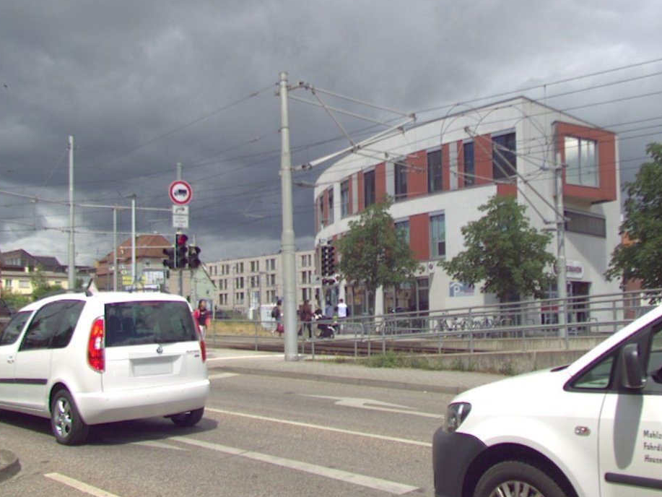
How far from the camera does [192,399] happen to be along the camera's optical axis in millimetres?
7804

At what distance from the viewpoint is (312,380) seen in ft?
43.8

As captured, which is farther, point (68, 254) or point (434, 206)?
point (434, 206)

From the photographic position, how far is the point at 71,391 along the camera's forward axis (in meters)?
7.28

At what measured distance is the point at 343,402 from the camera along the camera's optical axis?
435 inches

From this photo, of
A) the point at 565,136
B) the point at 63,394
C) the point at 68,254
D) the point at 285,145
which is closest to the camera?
the point at 63,394

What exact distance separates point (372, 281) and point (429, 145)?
8.99 m

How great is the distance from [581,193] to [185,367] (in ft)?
130

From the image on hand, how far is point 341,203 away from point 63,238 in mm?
22353

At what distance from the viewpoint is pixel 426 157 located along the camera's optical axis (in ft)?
151

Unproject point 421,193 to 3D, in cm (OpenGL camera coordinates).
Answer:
(573, 338, -4628)

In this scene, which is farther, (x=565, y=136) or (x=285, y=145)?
(x=565, y=136)

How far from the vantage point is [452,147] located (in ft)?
146

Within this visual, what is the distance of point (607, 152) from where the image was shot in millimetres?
45376

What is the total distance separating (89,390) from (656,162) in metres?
29.9

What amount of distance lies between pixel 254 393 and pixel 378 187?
38.1 m

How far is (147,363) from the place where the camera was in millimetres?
7519

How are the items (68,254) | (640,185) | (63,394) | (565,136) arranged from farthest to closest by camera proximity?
(565,136), (68,254), (640,185), (63,394)

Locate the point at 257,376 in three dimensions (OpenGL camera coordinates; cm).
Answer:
(-147, -248, -1425)

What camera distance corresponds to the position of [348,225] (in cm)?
5358

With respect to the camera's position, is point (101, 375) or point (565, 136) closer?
point (101, 375)

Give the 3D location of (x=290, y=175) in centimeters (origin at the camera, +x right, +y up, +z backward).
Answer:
(-99, 172, -1760)

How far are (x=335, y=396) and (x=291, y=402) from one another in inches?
33.3
